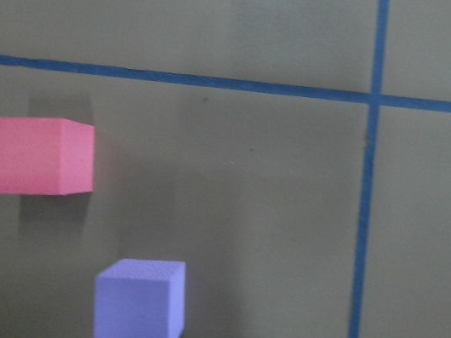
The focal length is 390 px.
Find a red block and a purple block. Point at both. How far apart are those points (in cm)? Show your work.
Red block: pixel (40, 155), depth ≈ 31.7 cm
Purple block: pixel (140, 293), depth ≈ 30.7 cm
Gap in the image plane ≈ 13.6 cm
Depth gap = 31.7 − 30.7 = 1.0 cm
Distance = √(gap in the image plane² + depth gap²) = √(13.6² + 1.0²) = 13.6 cm
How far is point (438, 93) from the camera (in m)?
0.37
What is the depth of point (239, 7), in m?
0.38
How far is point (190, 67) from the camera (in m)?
0.38
